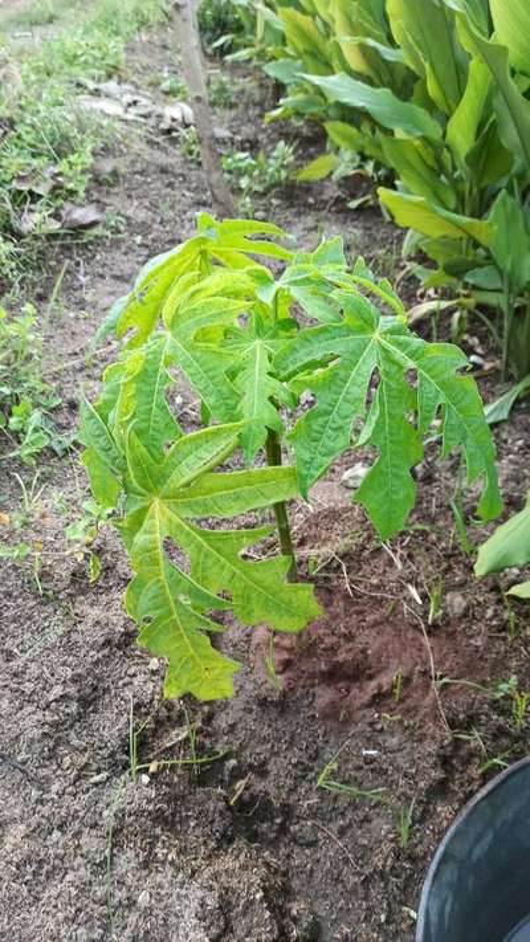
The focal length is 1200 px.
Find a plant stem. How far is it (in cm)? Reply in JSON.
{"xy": [281, 506], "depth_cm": 131.7}
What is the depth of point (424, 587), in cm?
159.3
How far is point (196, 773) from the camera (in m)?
1.39
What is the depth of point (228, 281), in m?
1.14
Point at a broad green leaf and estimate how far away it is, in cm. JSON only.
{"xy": [207, 558], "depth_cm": 114.8}
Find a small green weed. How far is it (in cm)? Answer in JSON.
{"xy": [259, 172], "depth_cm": 262.7}
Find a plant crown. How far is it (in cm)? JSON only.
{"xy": [248, 416], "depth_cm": 109.7}
